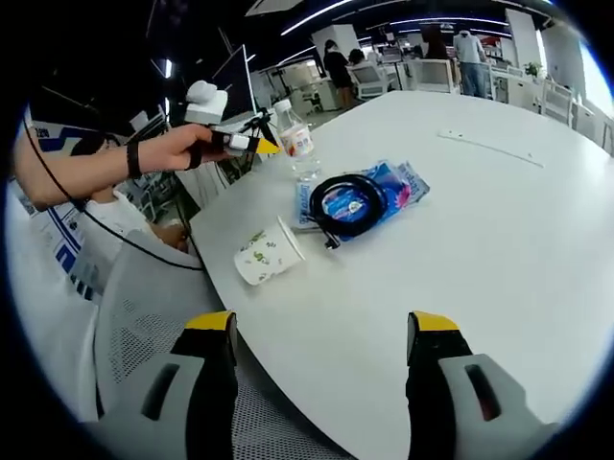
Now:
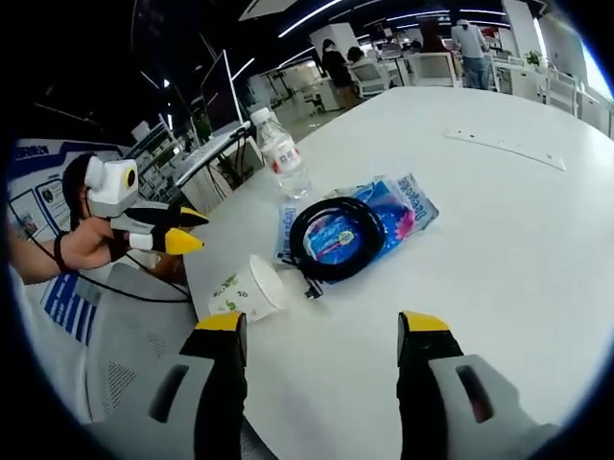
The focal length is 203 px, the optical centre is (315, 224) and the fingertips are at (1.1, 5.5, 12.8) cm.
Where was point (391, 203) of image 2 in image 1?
[392, 181]
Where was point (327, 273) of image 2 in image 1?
[342, 229]
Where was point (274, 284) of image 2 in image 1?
[296, 242]
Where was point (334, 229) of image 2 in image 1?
[345, 199]
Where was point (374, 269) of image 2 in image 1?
[378, 231]
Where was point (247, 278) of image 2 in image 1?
[275, 230]
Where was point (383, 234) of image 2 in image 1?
[385, 204]
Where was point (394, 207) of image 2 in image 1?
[394, 183]
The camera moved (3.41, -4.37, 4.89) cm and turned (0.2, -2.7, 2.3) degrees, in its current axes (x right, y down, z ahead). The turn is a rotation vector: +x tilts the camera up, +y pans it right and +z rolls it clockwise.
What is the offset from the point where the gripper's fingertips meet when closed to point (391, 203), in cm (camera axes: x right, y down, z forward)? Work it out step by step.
Same point in image 1: (392, 181)
Lens distortion: too large to triangulate
Depth ≈ 22.4 cm
Right of the camera ≈ 8.9 cm
Down from the camera ≈ -2.4 cm
Offset = (right, down, depth) - fingertips = (8.9, -2.4, 22.4) - (1.1, 5.5, 12.8) = (7.8, -7.9, 9.6) cm
Between the fingers? no
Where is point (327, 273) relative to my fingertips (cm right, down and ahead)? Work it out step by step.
Same point in image 1: (342, 229)
Lens distortion: small
With the camera's turn undone = (342, 229) rotated by (-0.2, 2.7, -2.3) degrees = (352, 228)
Disparity in y = 228 - 273 = -45 px
Pixels from centre = 228 - 224 = 4 px
Depth = (focal length · move down - pixels from centre · move ahead) / disparity = (203 · (-4.37) - 4 · 4.89) / (-45) = (-887.11 - 19.56) / (-45) = -906.67 / (-45) = 20.1 cm
Right of the camera = (x - centre x) · depth / focal length = (327 - 315) · 20.1 / 203 = 1.2 cm
Down from the camera = (y - centre y) · depth / focal length = (273 - 224) · 20.1 / 203 = 4.9 cm
Offset = (right, down, depth) - fingertips = (1.2, 4.9, 20.1) - (1.1, 5.5, 12.8) = (0.1, -0.6, 7.3) cm
Between the fingers? no
